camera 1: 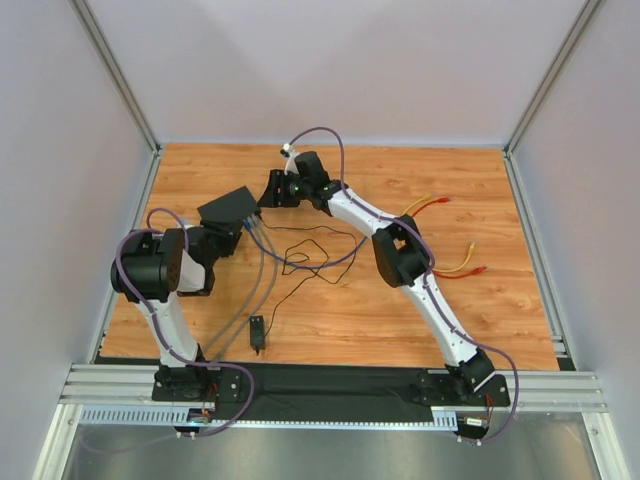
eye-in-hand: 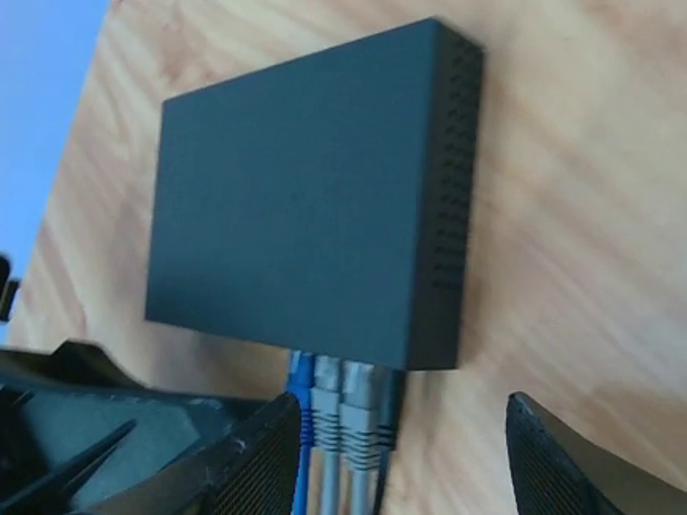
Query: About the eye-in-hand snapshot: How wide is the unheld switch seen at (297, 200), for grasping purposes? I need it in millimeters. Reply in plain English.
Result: Probably around 97 millimeters.
